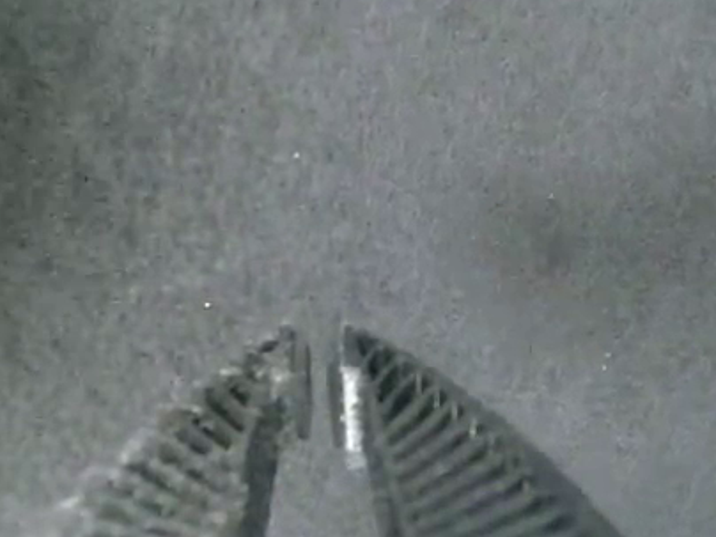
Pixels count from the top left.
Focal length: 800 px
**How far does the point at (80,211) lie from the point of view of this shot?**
173 millimetres.

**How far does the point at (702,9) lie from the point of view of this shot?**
168 millimetres.

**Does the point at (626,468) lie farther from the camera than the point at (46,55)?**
Yes.

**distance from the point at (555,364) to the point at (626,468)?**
32 millimetres.

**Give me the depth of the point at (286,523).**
192 millimetres.

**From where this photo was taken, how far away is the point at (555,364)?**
186 millimetres.

